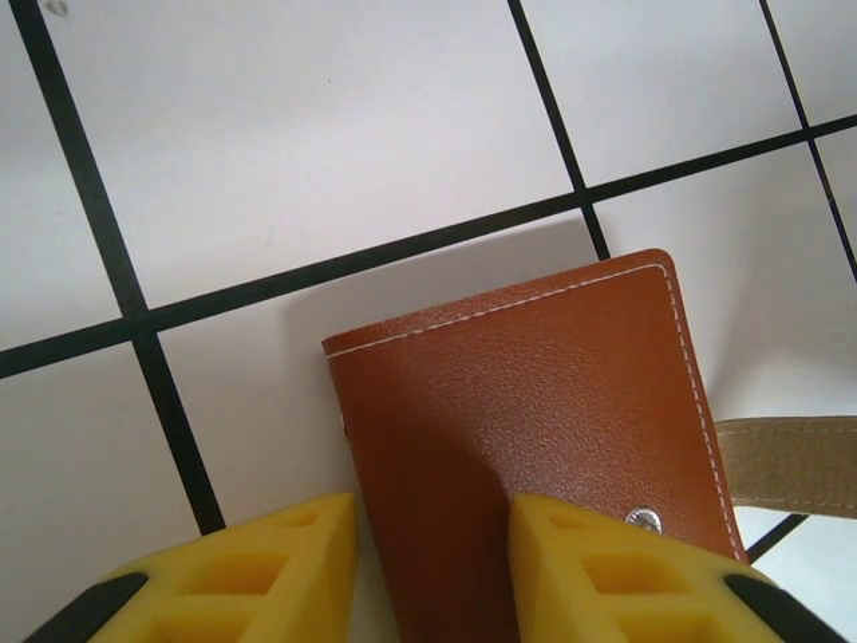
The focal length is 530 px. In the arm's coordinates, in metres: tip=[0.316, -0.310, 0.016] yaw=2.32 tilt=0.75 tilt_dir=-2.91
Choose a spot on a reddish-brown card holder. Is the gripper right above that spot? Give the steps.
Reddish-brown card holder: pixel (534, 387)
Where the gripper would land: (433, 517)
Offset right in the image ≈ 0.018 m
Offset up in the image ≈ 0.023 m
Image right, in the arm's axes = (cos(yaw), sin(yaw)) = (cos(2.32), sin(2.32)) = (-0.681, 0.732)
Image up, in the arm's axes = (-sin(yaw), cos(yaw)) = (-0.732, -0.681)
Move = offset right × image right + offset up × image up = 0.018 × (-0.681, 0.732) + 0.023 × (-0.732, -0.681) = (-0.029, -0.002) m
Goal = tip + move = (0.316, -0.310) + (-0.029, -0.002) = (0.287, -0.312) m
Length of the move = √((-0.029)² + (-0.002)²) = 0.029 m
Lined up (within 0.02 m)? 0.029 ≥ 0.02, so no
